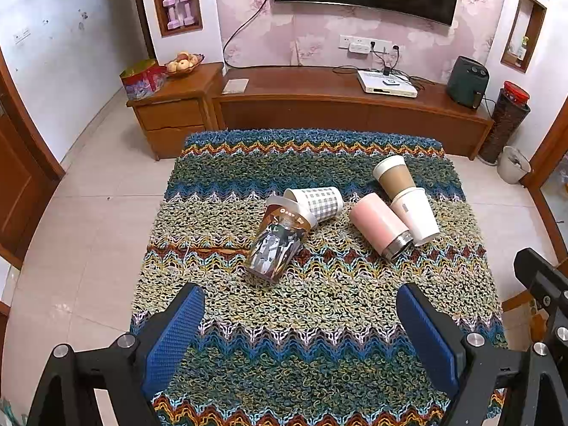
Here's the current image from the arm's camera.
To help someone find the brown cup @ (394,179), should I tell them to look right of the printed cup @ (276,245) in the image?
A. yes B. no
A. yes
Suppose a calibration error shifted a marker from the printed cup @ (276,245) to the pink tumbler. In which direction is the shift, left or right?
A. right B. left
A. right
